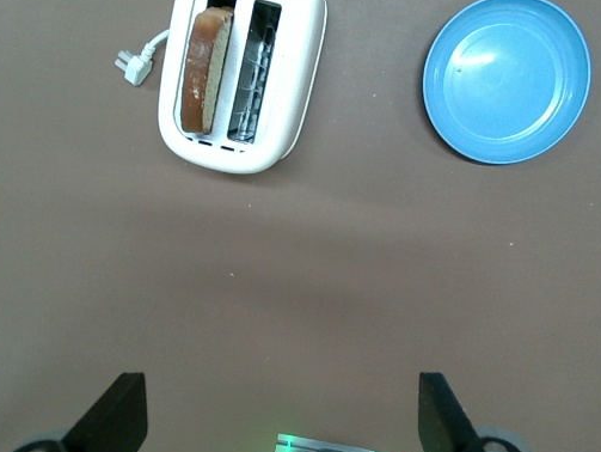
The surface at (525, 254) appears at a camera distance of 24.2 inches.
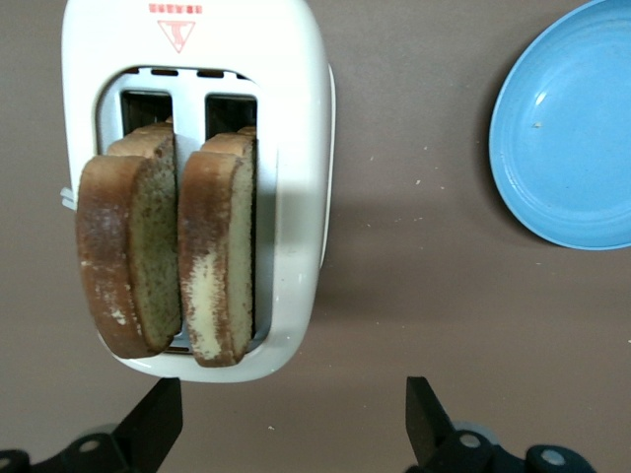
The surface at (362, 448) appears at a camera distance of 16.5 inches.
